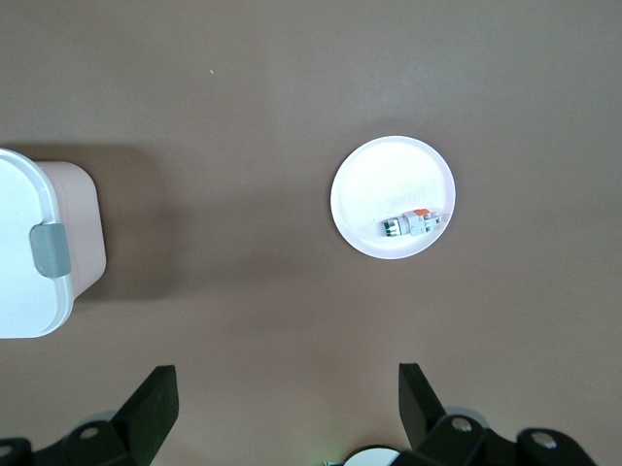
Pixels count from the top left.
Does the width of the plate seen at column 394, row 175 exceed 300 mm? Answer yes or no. No
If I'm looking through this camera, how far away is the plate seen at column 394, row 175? Around 564 mm
